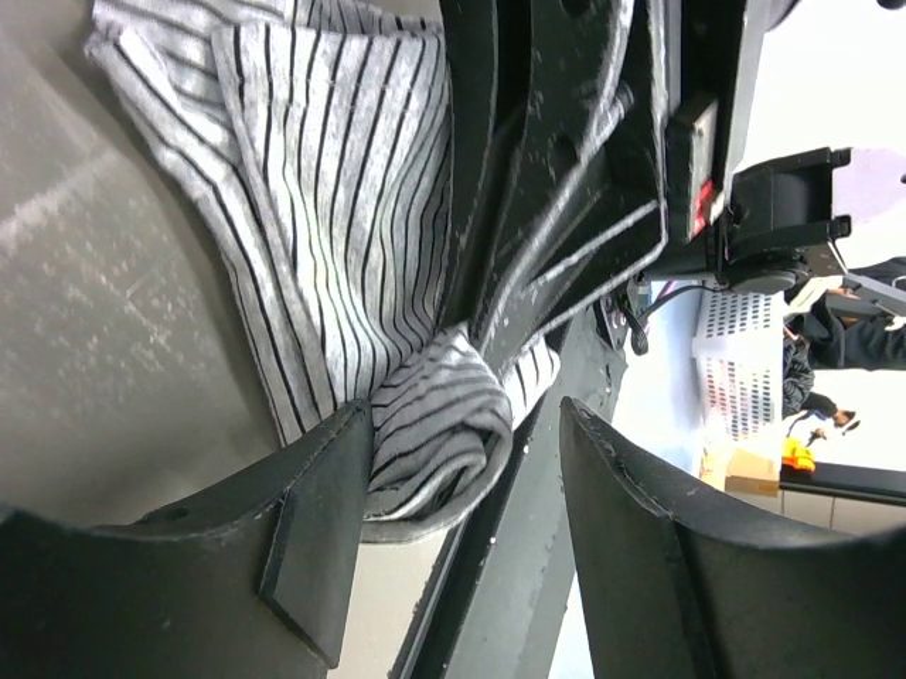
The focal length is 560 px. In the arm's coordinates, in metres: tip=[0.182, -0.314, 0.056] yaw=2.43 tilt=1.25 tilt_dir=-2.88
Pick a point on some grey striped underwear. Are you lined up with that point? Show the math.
Grey striped underwear: pixel (297, 113)
Going straight down, the gripper lands at: (463, 411)
Offset right in the picture: about -0.035 m
Offset up in the picture: about 0.074 m
Picture right, in the arm's axes = (cos(yaw), sin(yaw)) = (cos(2.43), sin(2.43)) = (-0.757, 0.653)
Picture up, in the arm's axes = (-sin(yaw), cos(yaw)) = (-0.653, -0.757)
Move = offset right * picture right + offset up * picture up = -0.035 * (-0.757, 0.653) + 0.074 * (-0.653, -0.757) = (-0.022, -0.079) m
New position = tip + move = (0.182, -0.314) + (-0.022, -0.079) = (0.160, -0.393) m
Distance to move = sqrt((-0.022)^2 + (-0.079)^2) = 0.082 m
Lined up (within 0.02 m)? 0.082 >= 0.02, so no
